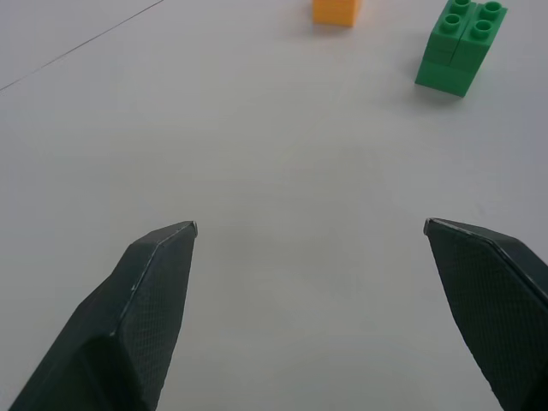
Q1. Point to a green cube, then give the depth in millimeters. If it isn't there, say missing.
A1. <461, 46>, 179 mm

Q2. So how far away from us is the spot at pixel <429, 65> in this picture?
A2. 195 mm

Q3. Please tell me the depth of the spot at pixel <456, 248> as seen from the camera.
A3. 84 mm

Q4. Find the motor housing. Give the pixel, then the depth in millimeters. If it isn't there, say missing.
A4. missing

